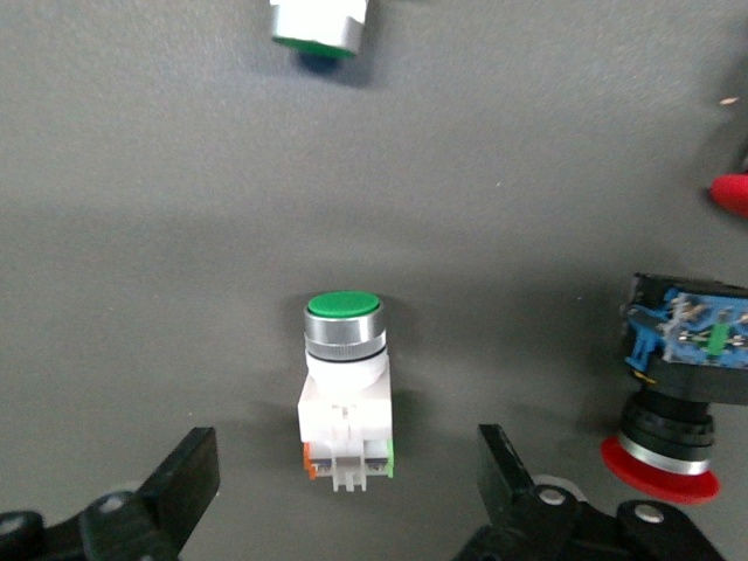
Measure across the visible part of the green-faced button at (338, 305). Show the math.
Actual size ≈ 2.3 cm
Edges: (309, 305), (379, 305)
Apparent size = 379 - 309 = 70 px
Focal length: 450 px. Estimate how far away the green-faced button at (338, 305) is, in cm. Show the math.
Distance from the camera = focal length · actual size / apparent size = 450 · 2.3 / 70 = 14.8 cm
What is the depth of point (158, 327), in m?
0.17
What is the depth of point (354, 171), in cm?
15.7
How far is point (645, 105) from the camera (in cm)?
15.1
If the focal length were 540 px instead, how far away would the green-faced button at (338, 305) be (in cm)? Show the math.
Distance from the camera = focal length · actual size / apparent size = 540 · 2.3 / 70 = 17.7 cm
